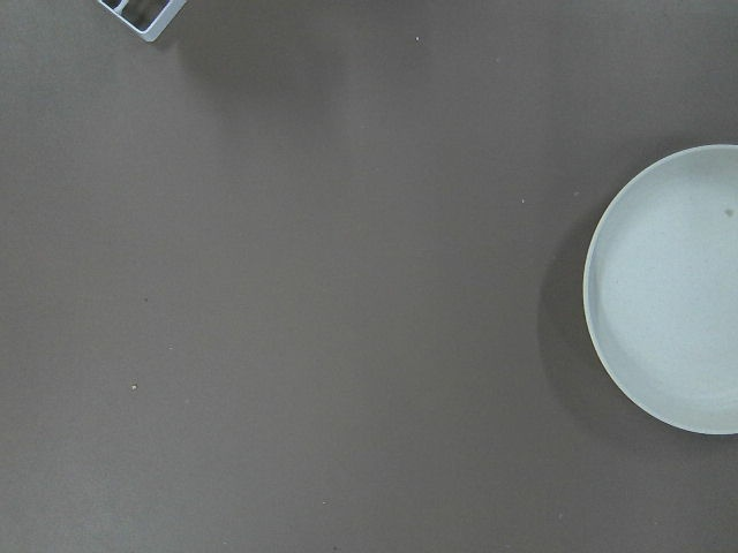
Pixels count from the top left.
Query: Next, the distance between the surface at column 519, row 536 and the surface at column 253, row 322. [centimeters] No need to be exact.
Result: 25cm
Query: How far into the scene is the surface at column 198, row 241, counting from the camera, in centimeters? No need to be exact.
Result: 38cm
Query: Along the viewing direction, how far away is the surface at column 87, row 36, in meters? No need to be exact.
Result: 0.37m
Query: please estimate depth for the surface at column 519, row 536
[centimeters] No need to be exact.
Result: 39cm
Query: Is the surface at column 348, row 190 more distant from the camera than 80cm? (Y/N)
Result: N
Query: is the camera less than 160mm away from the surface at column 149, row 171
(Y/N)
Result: N
